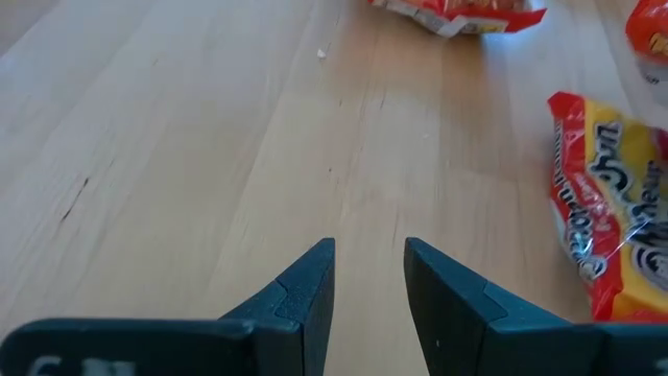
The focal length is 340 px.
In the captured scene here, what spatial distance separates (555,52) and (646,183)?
143 mm

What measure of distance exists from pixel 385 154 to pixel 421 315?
10.9cm

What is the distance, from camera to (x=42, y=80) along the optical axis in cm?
17.0

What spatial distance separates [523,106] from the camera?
0.223m

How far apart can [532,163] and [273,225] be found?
15.6 centimetres

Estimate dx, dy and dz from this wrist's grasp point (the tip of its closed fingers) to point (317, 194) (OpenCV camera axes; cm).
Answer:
(-1.9, -1.8, 5.6)

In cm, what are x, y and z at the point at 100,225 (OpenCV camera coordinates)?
(-10.0, 1.4, 14.2)

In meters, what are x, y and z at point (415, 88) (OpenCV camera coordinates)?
(0.050, -0.065, 0.213)

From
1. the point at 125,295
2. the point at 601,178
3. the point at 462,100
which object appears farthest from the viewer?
the point at 462,100

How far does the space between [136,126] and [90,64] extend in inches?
2.00

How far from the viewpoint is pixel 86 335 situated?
0.117 ft

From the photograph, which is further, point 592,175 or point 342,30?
point 342,30

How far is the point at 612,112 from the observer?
0.179m

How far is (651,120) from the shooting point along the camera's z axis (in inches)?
9.39

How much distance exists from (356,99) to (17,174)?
0.548 feet

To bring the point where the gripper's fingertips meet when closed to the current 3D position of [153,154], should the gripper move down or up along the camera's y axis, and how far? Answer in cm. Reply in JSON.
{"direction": "up", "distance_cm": 3.7}

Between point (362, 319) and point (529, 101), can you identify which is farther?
point (529, 101)

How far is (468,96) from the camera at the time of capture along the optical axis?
218 mm

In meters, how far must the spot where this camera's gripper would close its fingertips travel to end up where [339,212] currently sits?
0.055

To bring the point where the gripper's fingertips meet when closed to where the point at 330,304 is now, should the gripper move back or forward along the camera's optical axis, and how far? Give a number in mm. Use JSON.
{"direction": "back", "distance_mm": 19}

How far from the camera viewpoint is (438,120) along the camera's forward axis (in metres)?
0.203

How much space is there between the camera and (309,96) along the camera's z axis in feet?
0.639

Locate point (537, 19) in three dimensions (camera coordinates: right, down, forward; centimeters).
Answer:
(13.7, -11.8, 22.8)

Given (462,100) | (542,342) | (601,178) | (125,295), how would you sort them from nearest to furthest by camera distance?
(542,342) < (125,295) < (601,178) < (462,100)

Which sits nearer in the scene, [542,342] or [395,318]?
[542,342]

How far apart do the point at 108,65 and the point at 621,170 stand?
27.2 cm

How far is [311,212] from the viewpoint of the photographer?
161 mm
